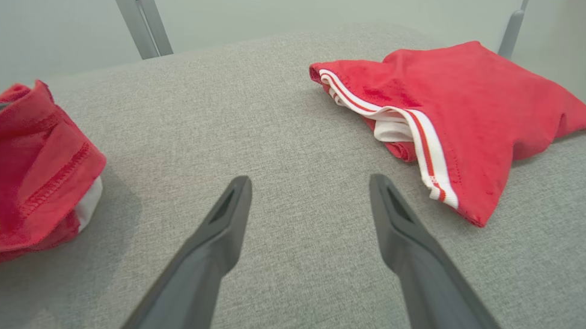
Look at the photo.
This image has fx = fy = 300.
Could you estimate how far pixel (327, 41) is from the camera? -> roughly 37.2 cm
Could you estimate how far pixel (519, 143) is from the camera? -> roughly 19.1 cm
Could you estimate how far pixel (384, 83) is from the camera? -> roughly 24.0 cm
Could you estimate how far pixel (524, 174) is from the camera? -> roughly 20.6 cm
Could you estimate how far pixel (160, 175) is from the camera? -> roughly 21.8 cm
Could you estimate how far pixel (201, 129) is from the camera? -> roughly 25.3 cm
